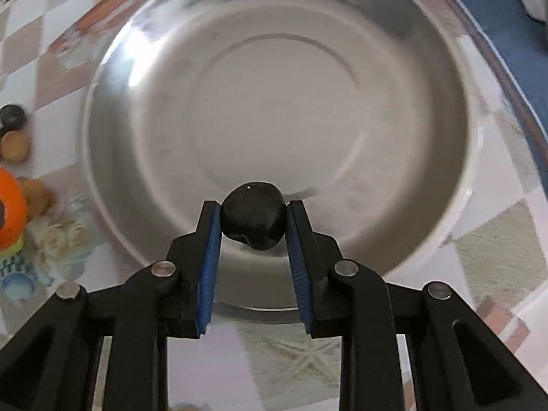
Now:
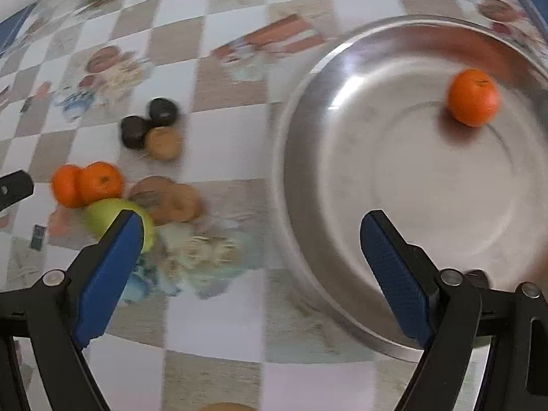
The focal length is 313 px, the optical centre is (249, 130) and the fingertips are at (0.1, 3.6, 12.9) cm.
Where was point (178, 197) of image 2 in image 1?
[25, 192]
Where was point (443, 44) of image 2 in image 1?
out of view
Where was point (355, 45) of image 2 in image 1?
[156, 1]
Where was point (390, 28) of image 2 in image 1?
out of view
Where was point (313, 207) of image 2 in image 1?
[133, 174]
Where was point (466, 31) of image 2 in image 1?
out of view
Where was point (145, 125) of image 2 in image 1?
[0, 133]
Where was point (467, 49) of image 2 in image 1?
out of view
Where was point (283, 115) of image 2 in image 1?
[90, 92]
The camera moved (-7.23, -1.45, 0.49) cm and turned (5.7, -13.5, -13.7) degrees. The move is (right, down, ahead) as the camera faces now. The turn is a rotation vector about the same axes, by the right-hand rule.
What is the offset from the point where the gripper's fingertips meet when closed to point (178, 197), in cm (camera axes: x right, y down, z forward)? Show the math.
Same point in image 1: (25, 192)
Lens distortion: too large to triangulate
Depth ≈ 19.7 cm
Right of the camera ≈ -4.6 cm
Down from the camera ≈ 4.4 cm
Offset = (right, down, depth) - fingertips = (-4.6, 4.4, 19.7) - (0.1, 3.6, 12.9) = (-4.7, 0.8, 6.8) cm
Between the fingers? no
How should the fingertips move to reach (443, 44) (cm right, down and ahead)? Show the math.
Same point in image 1: out of view, so can't triangulate
Depth ≈ 20.4 cm
Right of the camera ≈ 15.2 cm
Down from the camera ≈ -6.7 cm
Offset = (right, down, depth) - fingertips = (15.2, -6.7, 20.4) - (0.1, 3.6, 12.9) = (15.1, -10.3, 7.5) cm
Between the fingers? no
